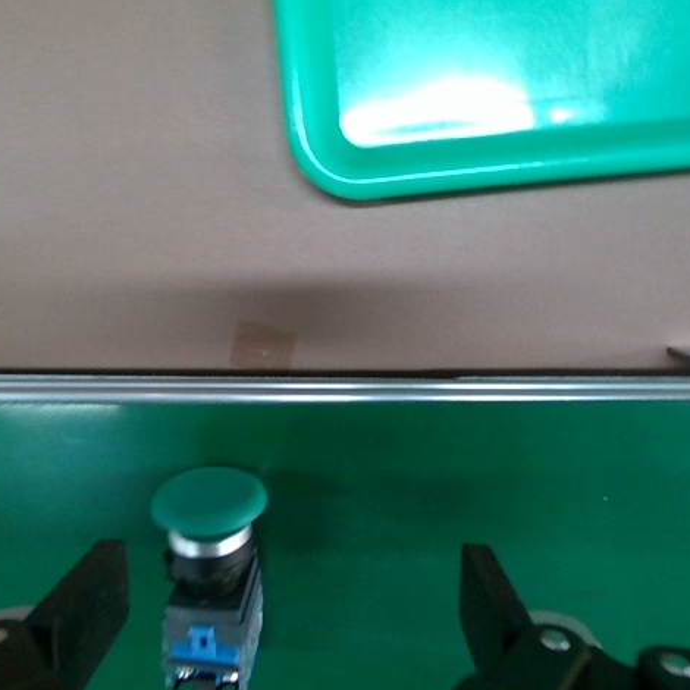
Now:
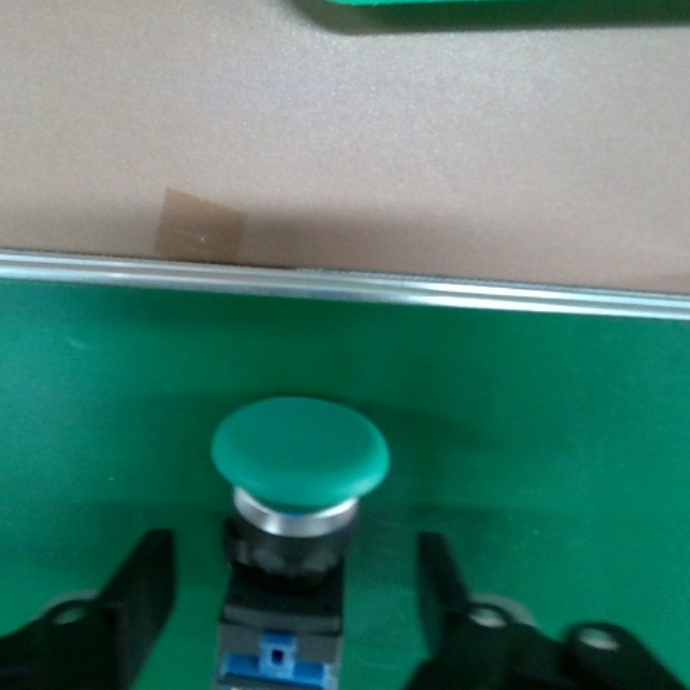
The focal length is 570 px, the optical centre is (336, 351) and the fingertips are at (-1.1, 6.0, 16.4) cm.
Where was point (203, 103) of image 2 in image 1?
[263, 260]
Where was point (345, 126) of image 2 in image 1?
[363, 268]
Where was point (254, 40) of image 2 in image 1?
[295, 215]
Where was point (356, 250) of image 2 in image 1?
[378, 352]
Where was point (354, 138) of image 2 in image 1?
[370, 276]
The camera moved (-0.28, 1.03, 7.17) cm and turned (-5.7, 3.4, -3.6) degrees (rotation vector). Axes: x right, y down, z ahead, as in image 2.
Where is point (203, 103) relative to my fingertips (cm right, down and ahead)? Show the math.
Same point in image 1: (263, 260)
Lens distortion: small
Corrected for the turn = (263, 260) rotated by (5.7, -3.4, 3.6) degrees = (234, 194)
Shift in y = 194 - 103 = 91 px
Pixels from centre = 194 - 351 = -157 px
Depth = (focal length · move down - pixels from centre · move ahead) / shift = (570 · 1.03 - (-157) · 7.17) / 91 = (587.1 - (-1125.69)) / 91 = 1712.79 / 91 = 18.8 cm
Right of the camera = (x - centre x) · depth / focal length = (203 - 336) · 18.8 / 570 = -4.4 cm
Down from the camera = (y - centre y) · depth / focal length = (103 - 351) · 18.8 / 570 = -8.2 cm
From the fingertips = (right, down, depth) - fingertips = (-4.4, -8.2, 18.8) - (-1.1, 6.0, 16.4) = (-3.3, -14.2, 2.4) cm
If I closed now, would that point be between the fingertips? no
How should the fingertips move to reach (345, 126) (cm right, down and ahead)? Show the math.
Same point in image 1: (363, 268)
Lens distortion: small
Corrected for the turn = (363, 268) rotated by (5.7, -3.4, 3.6) degrees = (336, 210)
Shift in y = 210 - 126 = 84 px
Pixels from centre = 210 - 351 = -141 px
Depth = (focal length · move down - pixels from centre · move ahead) / shift = (570 · 1.03 - (-141) · 7.17) / 84 = (587.1 - (-1010.97)) / 84 = 1598.07 / 84 = 19.0 cm
Right of the camera = (x - centre x) · depth / focal length = (345 - 336) · 19.0 / 570 = 0.3 cm
Down from the camera = (y - centre y) · depth / focal length = (126 - 351) · 19.0 / 570 = -7.5 cm
From the fingertips = (right, down, depth) - fingertips = (0.3, -7.5, 19.0) - (-1.1, 6.0, 16.4) = (1.4, -13.5, 2.6) cm
If I closed now, would that point be between the fingertips? no
